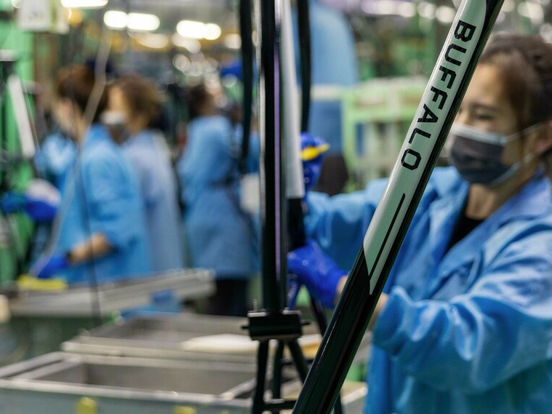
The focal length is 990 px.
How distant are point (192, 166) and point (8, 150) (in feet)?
3.30

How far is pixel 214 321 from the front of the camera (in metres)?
3.14

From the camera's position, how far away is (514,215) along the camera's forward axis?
1.83m

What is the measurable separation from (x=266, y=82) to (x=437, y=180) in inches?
25.2

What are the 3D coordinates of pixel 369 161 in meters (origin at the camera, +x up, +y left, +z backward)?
(0.17, -0.34, -3.70)

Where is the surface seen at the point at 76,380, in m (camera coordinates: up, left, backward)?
(-0.47, 0.53, -2.65)

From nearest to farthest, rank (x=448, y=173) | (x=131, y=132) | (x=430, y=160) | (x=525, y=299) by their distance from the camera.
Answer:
(x=430, y=160) < (x=525, y=299) < (x=448, y=173) < (x=131, y=132)

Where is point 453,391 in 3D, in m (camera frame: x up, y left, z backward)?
(-0.33, -0.31, -1.82)

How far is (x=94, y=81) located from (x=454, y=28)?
12.8 feet

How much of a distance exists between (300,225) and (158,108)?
376 centimetres

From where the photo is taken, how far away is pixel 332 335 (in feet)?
3.70

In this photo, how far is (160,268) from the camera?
203 inches

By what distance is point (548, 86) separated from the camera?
1.85 metres

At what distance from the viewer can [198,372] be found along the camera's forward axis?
2.62 metres

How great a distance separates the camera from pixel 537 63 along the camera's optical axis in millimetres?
1847

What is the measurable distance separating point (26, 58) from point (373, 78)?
7.23ft

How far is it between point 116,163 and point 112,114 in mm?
536

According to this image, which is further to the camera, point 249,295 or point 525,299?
point 249,295

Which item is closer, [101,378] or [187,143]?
[101,378]

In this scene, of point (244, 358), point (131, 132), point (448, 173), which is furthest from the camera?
point (131, 132)

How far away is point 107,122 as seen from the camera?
4955 millimetres

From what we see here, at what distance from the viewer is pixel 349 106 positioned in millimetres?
4182
